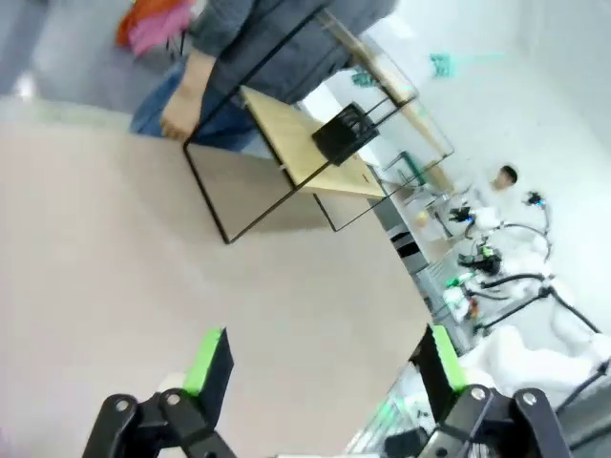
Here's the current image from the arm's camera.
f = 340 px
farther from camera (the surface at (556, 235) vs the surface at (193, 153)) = surface at (556, 235)
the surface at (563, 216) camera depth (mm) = 2869
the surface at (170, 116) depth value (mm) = 618
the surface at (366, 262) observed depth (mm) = 973
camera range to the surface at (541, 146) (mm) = 2958
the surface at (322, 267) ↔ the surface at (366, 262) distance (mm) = 246
